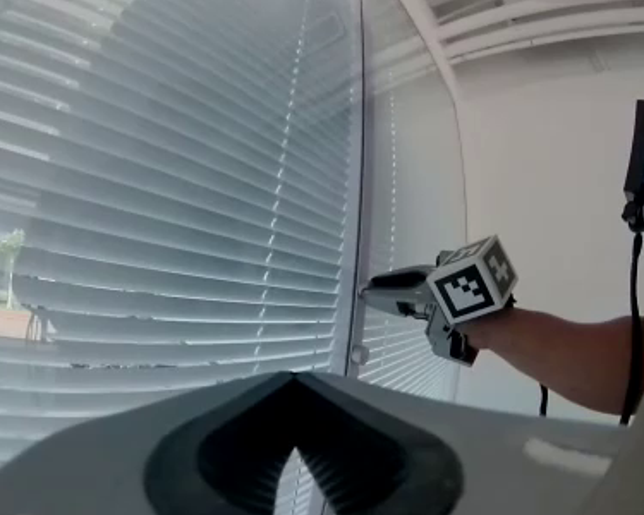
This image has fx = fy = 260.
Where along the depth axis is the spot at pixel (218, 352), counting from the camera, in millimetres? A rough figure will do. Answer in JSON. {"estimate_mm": 259}
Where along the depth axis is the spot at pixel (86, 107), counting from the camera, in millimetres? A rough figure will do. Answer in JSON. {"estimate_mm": 146}
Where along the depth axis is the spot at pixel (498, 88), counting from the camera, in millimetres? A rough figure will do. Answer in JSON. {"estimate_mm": 1610}
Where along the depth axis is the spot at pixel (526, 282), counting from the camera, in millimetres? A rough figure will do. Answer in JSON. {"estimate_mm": 1337}
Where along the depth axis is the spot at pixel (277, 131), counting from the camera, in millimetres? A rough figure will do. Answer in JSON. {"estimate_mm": 324}
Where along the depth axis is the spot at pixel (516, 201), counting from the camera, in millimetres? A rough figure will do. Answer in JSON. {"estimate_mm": 1444}
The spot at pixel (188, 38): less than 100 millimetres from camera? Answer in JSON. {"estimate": false}
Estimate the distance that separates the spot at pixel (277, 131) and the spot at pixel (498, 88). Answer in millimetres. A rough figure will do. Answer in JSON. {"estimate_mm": 2250}
